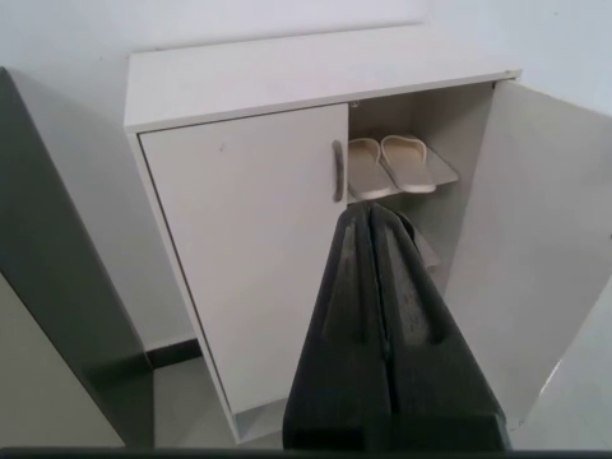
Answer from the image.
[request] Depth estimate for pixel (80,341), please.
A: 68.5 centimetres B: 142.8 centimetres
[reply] A
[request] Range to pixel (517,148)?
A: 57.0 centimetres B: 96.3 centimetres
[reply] A
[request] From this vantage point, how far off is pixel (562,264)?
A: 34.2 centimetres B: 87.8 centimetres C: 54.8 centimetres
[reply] C
